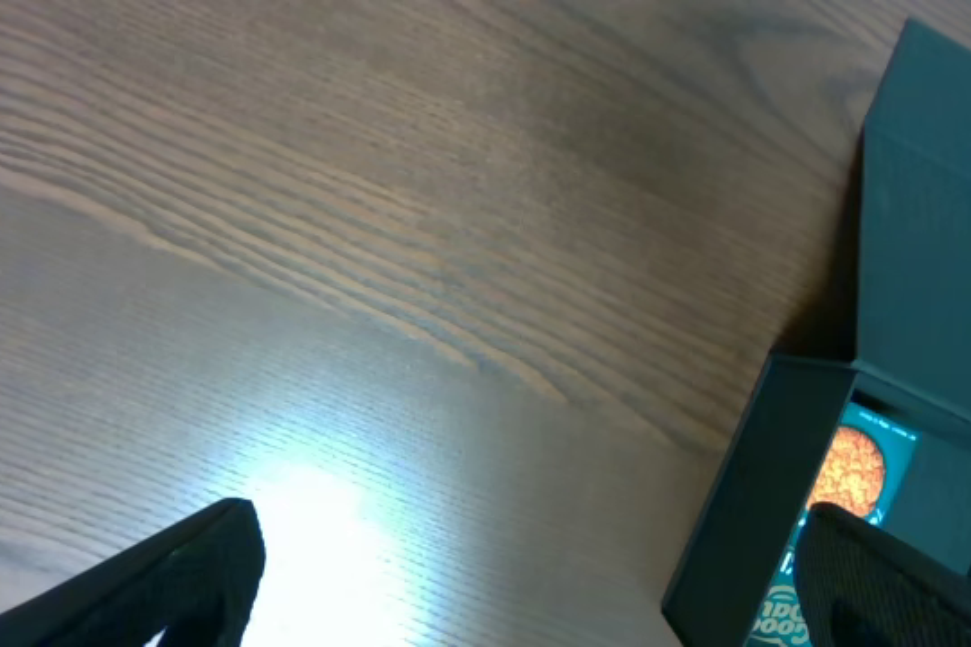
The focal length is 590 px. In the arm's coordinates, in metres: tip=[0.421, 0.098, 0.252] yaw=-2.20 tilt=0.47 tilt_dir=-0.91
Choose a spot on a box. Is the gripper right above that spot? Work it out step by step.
Box: at (948, 347)
Spot straight below the gripper: (460, 377)
Gap right in the image ≈ 0.266 m
Gap up in the image ≈ 0.023 m
Image right, in the arm's axes = (cos(yaw), sin(yaw)) = (cos(-2.20), sin(-2.20)) = (-0.589, -0.808)
Image up, in the arm's axes = (-sin(yaw), cos(yaw)) = (0.808, -0.589)
Move = gap right * image right + gap up * image up = 0.266 * (-0.589, -0.808) + 0.023 * (0.808, -0.589) = (-0.138, -0.228) m
Goal = tip + move = (0.421, 0.098) + (-0.138, -0.228) = (0.283, -0.130) m
Distance to move = sqrt((-0.138)^2 + (-0.228)^2) = 0.267 m
Lined up (within 0.02 m)? 0.267 >= 0.02, so no
